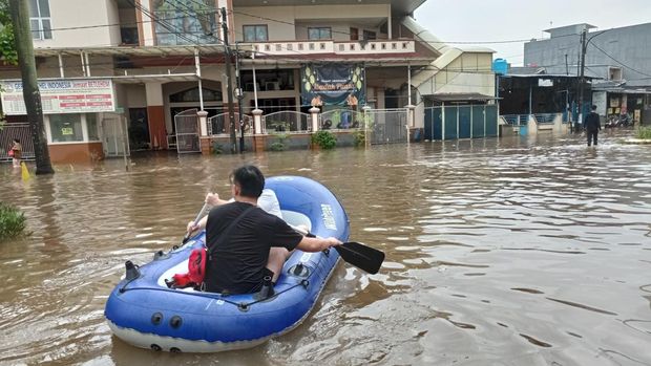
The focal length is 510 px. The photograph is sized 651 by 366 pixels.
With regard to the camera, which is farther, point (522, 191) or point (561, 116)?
point (561, 116)

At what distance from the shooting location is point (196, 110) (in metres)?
23.9

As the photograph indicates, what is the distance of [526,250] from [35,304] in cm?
495

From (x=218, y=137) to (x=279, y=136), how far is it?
9.09ft

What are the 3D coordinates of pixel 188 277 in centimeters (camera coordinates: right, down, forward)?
(-105, 72, 390)

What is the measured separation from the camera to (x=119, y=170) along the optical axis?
17.0 m

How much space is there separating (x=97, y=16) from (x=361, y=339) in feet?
80.8

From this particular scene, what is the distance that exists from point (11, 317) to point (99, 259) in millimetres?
1688

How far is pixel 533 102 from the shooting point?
113 ft

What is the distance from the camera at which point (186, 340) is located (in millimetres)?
3383

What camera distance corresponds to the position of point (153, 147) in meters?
27.2

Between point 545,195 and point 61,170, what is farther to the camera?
point 61,170

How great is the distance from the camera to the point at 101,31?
23953mm

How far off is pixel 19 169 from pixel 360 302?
17.9 meters

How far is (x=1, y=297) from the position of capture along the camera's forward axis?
4762mm

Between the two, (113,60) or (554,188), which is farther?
(113,60)

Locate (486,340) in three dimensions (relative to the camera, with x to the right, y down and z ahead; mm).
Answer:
(1136, 1110, 3588)

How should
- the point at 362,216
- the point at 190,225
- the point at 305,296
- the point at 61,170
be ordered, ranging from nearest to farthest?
the point at 305,296
the point at 190,225
the point at 362,216
the point at 61,170

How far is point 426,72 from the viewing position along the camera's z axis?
1139 inches

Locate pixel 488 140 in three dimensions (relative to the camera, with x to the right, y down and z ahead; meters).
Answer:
(8.78, -2.32, 27.39)

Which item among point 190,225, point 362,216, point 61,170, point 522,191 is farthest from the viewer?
point 61,170

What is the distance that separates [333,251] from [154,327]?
2.07 meters

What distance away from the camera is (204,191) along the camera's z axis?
36.5ft
